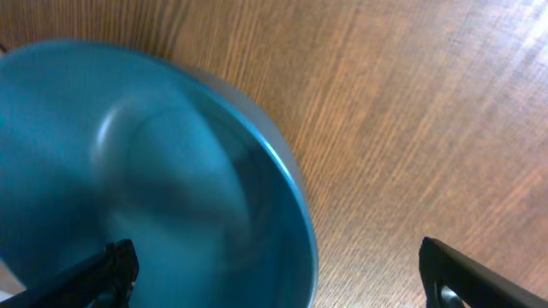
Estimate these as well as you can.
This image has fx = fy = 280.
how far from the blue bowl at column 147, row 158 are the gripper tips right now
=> The fingertips are 0.117m from the blue bowl.
